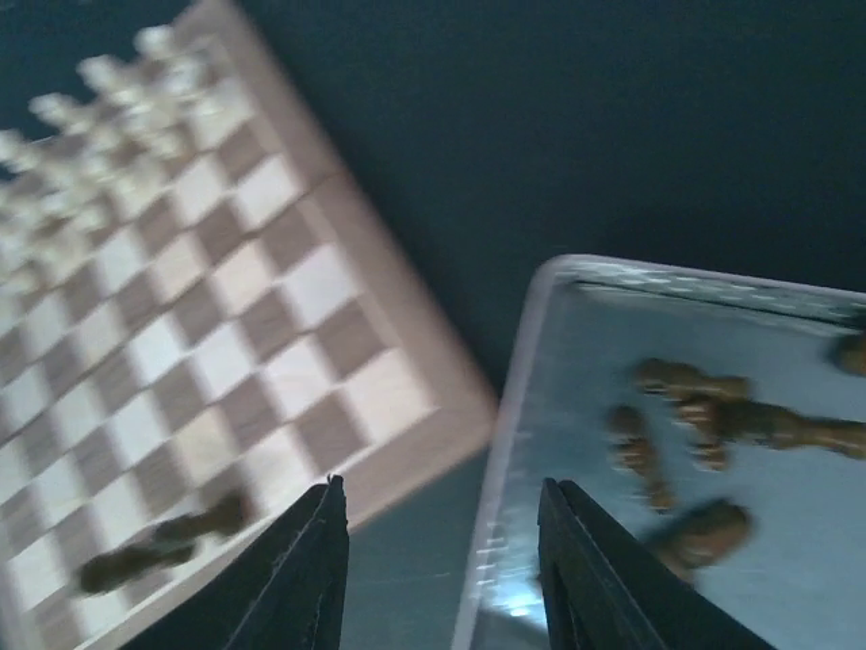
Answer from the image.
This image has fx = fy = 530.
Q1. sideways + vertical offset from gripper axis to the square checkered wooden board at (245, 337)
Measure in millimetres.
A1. 93 millimetres left; 44 millimetres down

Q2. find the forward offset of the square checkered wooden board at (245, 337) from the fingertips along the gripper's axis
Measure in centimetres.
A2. Approximately 15.3 centimetres

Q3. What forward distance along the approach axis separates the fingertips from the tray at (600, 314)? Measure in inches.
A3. Approximately 5.3 inches

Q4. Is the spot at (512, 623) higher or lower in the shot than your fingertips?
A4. Lower

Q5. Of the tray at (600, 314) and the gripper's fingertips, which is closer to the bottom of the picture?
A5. The gripper's fingertips

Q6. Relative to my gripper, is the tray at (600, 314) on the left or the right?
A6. Right

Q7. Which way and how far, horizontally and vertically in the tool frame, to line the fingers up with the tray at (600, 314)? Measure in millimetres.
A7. 68 millimetres right; 22 millimetres down

